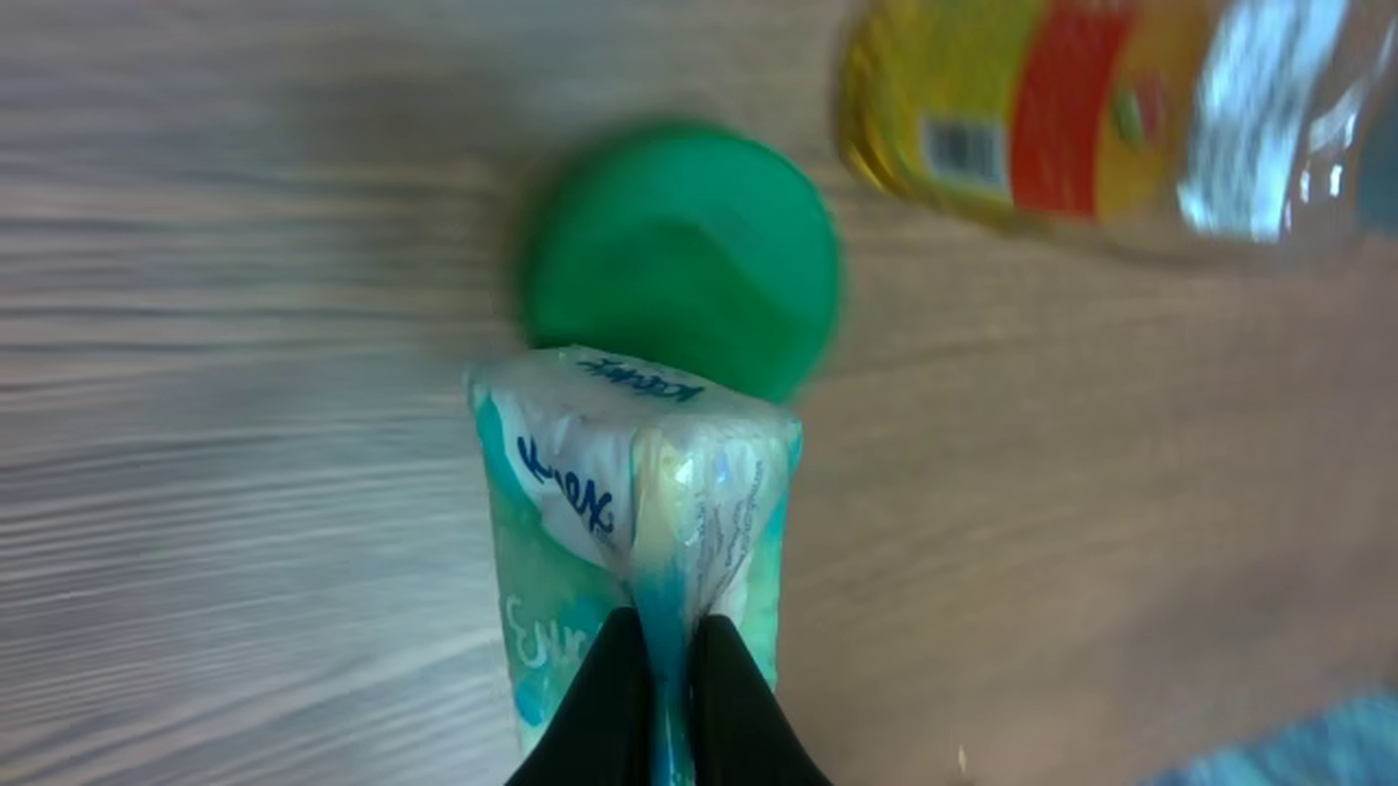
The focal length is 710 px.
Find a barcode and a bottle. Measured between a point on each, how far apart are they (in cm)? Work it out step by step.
Barcode: at (964, 145), depth ≈ 16.3 cm
Bottle: at (1163, 127), depth ≈ 11.6 cm
Offset across the image ≈ 2.0 cm
Depth offset = 16.3 - 11.6 = 4.7 cm
Straight-line distance = √(offset across the image² + depth offset²) = √(2.0² + 4.7²) = 5.1 cm
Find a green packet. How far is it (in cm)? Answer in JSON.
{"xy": [643, 459], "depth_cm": 8.7}
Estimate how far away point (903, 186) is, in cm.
20.2
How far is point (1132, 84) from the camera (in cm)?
12.1
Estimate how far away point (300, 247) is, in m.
0.18
